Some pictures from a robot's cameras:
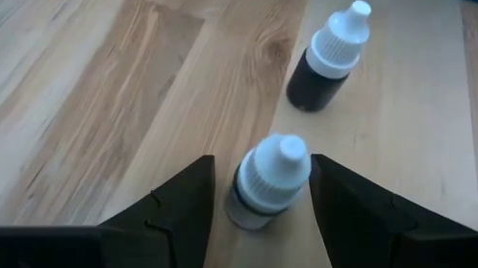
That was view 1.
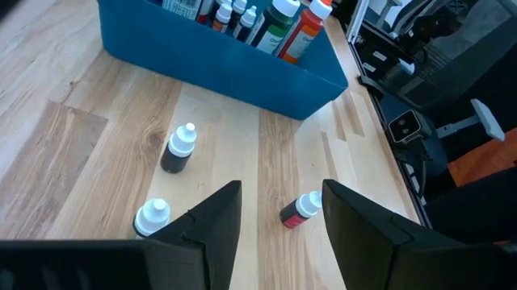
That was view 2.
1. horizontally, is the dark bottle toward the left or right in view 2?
left
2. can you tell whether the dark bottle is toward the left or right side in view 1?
right
